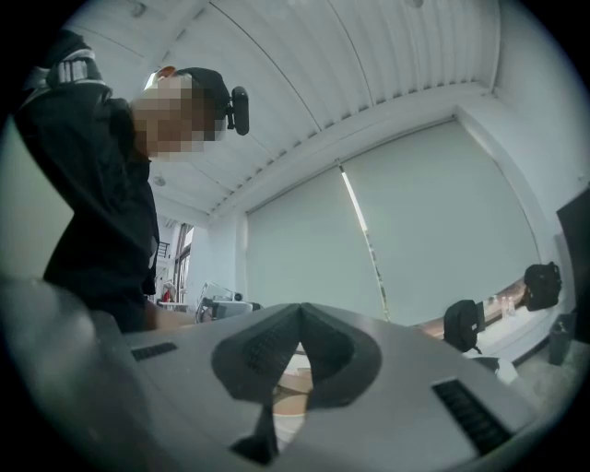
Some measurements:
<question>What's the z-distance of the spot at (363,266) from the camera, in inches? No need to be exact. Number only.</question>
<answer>47</answer>
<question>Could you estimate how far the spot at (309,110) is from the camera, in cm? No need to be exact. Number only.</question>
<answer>126</answer>
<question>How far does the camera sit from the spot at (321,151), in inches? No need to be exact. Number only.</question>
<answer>60</answer>
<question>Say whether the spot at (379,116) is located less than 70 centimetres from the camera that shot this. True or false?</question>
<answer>False</answer>
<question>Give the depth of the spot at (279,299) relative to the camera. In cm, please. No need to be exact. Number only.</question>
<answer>156</answer>
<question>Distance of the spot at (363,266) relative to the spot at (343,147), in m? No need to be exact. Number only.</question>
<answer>1.37</answer>
